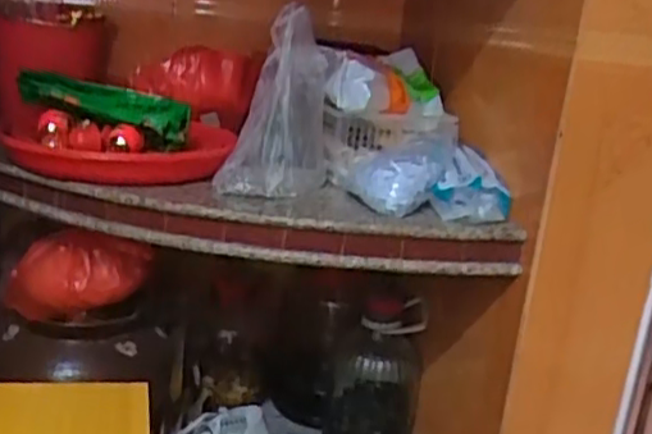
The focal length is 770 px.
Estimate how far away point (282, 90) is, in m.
0.978
